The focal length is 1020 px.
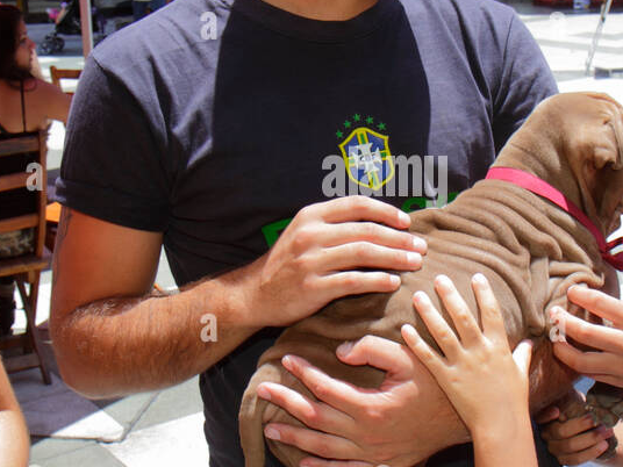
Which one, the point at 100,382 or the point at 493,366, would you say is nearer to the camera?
the point at 493,366

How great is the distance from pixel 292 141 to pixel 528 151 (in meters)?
0.42

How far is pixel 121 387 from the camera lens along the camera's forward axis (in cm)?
186

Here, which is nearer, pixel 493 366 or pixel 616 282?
pixel 493 366

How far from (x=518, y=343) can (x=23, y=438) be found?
0.84 meters

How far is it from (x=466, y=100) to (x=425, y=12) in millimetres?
202

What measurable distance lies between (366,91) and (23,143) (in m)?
4.27

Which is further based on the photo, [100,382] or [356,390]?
[100,382]

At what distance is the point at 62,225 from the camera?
192 cm

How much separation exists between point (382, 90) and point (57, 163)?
8.44 metres

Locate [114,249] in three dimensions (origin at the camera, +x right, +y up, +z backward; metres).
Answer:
(-0.35, -0.03, -1.83)

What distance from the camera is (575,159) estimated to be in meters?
1.75

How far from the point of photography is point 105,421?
527 centimetres

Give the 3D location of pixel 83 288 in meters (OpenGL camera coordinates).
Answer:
(-0.41, -0.10, -1.85)

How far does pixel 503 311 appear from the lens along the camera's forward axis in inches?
64.8

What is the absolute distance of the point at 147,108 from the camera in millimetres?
1776

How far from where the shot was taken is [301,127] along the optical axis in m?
1.80

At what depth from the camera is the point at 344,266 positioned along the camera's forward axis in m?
1.56

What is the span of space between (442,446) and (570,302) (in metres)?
0.33

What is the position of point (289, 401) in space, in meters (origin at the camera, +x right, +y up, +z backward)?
(-0.03, -0.26, -1.59)

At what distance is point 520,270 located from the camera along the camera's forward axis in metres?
1.67
